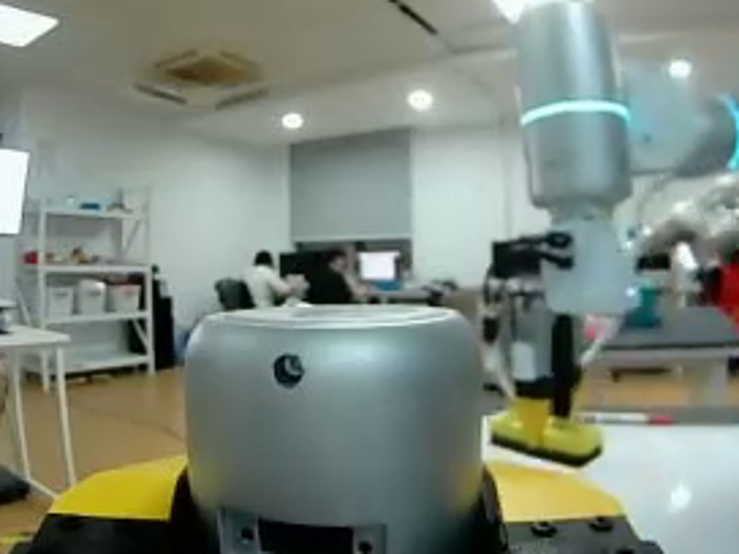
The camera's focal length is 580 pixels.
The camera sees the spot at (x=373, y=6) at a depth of 3.36 m.
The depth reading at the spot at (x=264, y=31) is 3.67 m.
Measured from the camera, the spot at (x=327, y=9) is 3.37 m away.
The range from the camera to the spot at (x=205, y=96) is 4.93 m.
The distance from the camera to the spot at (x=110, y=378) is 4.61 m.
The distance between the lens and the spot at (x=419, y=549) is 0.08 m.
